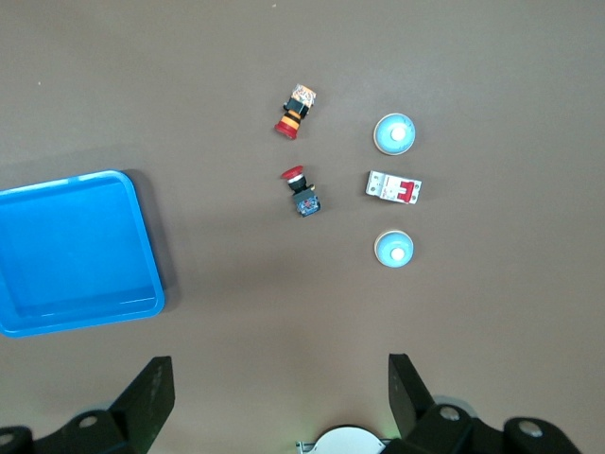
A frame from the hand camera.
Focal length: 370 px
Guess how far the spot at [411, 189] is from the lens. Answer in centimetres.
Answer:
53.7 centimetres
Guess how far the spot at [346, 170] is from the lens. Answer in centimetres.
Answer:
60.3 centimetres
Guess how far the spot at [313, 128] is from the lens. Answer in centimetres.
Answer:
59.1 centimetres
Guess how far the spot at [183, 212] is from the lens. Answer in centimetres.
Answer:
63.2 centimetres
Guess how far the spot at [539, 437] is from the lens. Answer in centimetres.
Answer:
9.1 centimetres
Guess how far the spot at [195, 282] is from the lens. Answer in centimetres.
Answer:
65.9 centimetres
